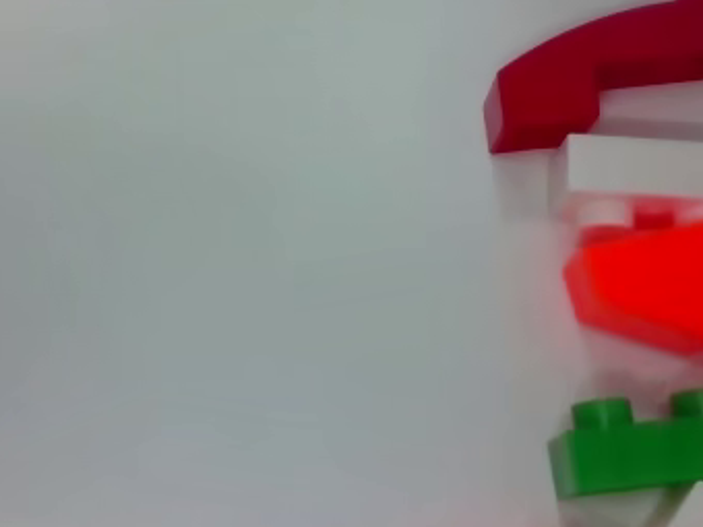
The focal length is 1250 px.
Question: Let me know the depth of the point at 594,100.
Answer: Around 20.4 cm.

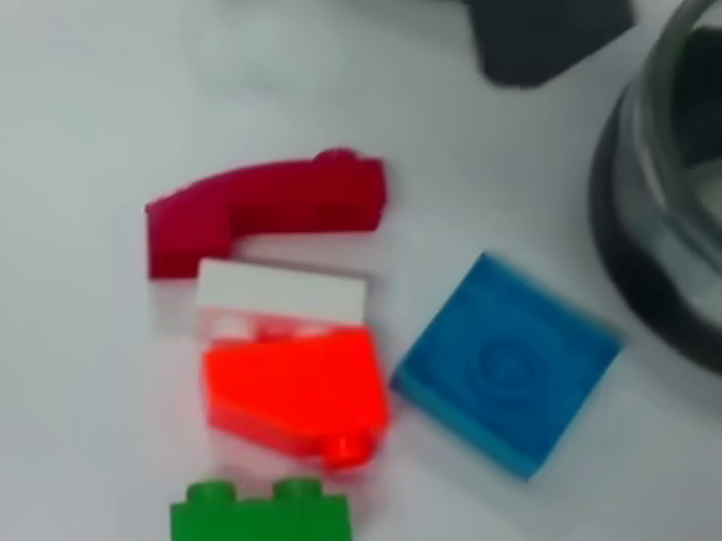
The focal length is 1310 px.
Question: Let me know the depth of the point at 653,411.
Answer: Around 25.9 cm.

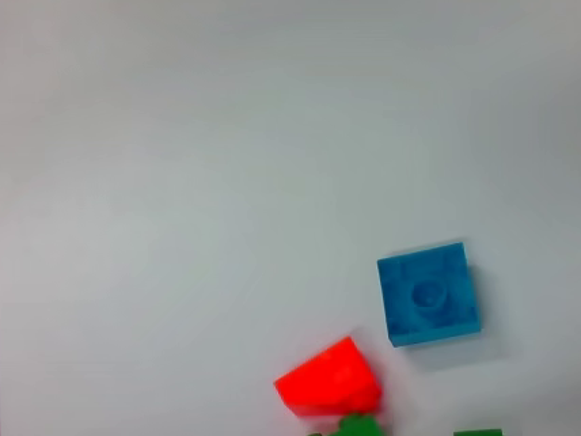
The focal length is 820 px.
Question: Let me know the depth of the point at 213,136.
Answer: Around 35.9 cm.

